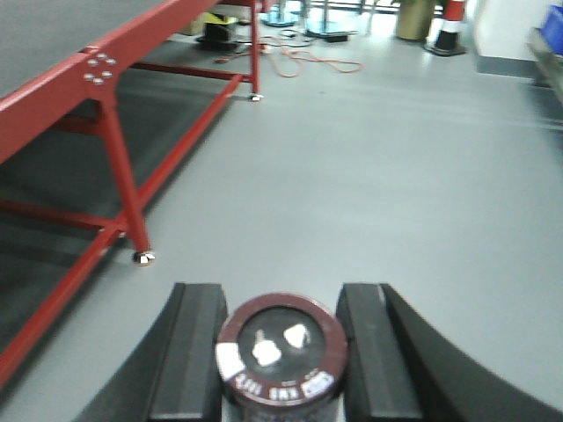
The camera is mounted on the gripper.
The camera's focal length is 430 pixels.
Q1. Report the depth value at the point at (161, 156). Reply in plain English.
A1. By my estimate, the point at (161, 156) is 6.8 feet from the camera.

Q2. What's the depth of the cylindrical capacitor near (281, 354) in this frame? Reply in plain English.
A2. The estimated depth of the cylindrical capacitor near (281, 354) from the camera is 0.3 feet.

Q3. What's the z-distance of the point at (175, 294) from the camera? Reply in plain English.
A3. The estimated depth of the point at (175, 294) from the camera is 0.4 feet.

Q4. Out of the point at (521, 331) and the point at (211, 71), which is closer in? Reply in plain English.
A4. Measured from the camera, the closer of the point at (521, 331) and the point at (211, 71) is the point at (521, 331).

